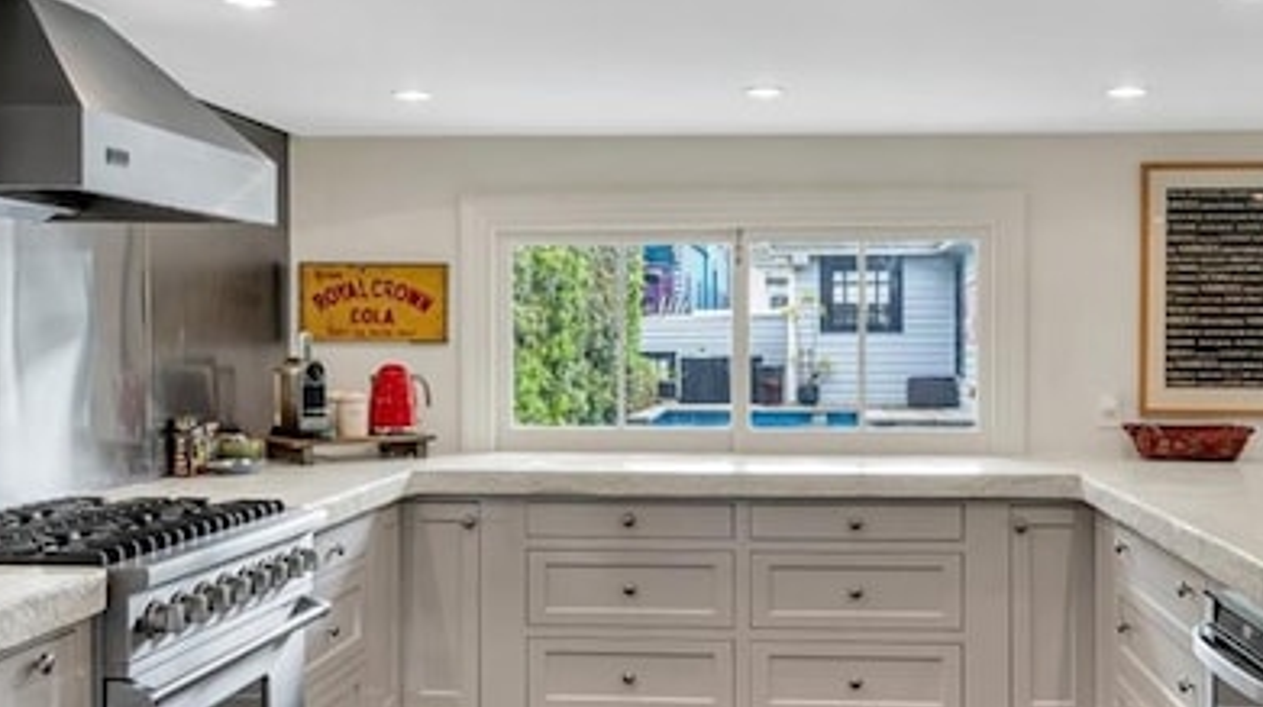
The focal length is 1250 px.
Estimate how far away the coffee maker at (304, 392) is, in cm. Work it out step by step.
Opposite edges: (305, 333), (304, 437)
True size ≈ 36.8 cm
Size in the image = sqrt((305 - 304)^2 + (437 - 333)^2) = 104 px
Depth = focal length * true size / size in the image = 1250 * 36.8 / 104 = 442.3 cm
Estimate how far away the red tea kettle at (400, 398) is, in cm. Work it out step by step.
Opposite edges: (400, 362), (400, 434)
True size ≈ 26.0 cm
Size in the image = 434 - 362 = 72 px
Depth = focal length * true size / size in the image = 1250 * 26.0 / 72 = 451.4 cm
